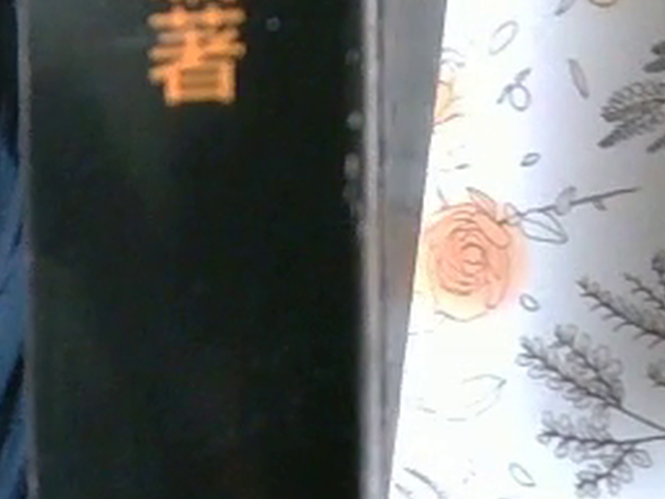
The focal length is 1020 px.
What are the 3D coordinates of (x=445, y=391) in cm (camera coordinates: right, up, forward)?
(2.5, -3.3, 23.8)

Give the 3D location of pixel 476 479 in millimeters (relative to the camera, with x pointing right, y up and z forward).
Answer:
(31, -51, 231)

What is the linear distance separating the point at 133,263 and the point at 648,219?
163mm

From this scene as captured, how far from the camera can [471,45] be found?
0.758ft

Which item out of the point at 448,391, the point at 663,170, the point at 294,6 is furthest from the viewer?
the point at 448,391

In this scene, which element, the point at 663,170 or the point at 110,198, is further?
the point at 663,170

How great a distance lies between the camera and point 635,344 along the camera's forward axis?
0.202 m

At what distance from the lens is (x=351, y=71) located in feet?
0.168

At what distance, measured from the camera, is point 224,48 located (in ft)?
0.170

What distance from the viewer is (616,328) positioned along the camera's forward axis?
0.205 meters

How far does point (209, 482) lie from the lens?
5.1 cm

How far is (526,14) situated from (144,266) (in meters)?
0.183

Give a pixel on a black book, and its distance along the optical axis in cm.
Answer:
(198, 183), 5.2 cm

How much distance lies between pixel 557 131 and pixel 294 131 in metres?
0.171

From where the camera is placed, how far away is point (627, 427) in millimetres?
203

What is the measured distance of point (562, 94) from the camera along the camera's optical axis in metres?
0.214

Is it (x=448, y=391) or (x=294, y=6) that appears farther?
(x=448, y=391)
